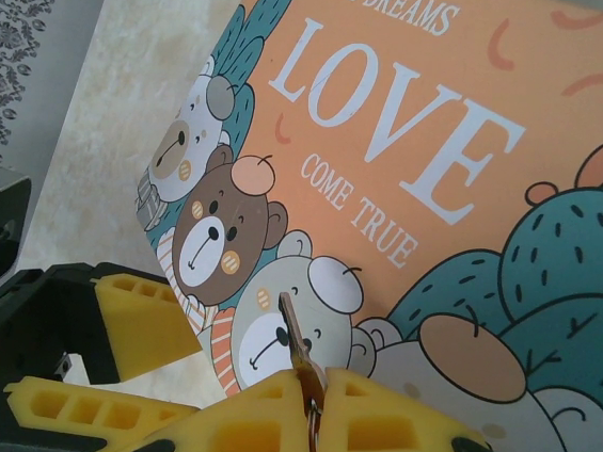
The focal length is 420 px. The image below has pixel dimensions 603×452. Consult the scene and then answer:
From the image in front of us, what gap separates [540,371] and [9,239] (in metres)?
0.174

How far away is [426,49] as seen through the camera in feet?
0.339

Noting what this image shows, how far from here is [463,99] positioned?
9.4cm

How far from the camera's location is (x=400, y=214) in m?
0.098

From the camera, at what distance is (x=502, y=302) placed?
79 millimetres

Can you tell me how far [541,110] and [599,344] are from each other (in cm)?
4.5

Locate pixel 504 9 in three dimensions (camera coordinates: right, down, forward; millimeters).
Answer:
(45, -48, 92)

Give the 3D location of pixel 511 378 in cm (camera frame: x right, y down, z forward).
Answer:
(3.8, 2.8, 7.5)

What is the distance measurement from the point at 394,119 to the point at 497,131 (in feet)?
0.087

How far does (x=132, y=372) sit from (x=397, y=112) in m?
0.183

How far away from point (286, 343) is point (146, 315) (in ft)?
0.369

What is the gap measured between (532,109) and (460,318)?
4.4 centimetres

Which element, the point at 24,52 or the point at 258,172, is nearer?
the point at 258,172

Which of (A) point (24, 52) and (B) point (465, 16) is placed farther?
(A) point (24, 52)

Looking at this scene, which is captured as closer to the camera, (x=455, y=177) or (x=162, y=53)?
(x=455, y=177)

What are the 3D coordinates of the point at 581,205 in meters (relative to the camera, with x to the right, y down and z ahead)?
(0.050, -0.004, 0.074)

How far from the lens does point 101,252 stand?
0.369m

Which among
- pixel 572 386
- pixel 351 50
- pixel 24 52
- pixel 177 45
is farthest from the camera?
pixel 24 52

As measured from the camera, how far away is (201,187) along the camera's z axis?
156 millimetres

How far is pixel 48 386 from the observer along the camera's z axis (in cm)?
13.8

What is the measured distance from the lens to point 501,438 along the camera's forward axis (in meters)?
0.073

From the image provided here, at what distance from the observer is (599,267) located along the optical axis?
0.228 feet

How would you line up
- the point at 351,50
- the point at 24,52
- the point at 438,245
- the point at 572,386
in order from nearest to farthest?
the point at 572,386 < the point at 438,245 < the point at 351,50 < the point at 24,52
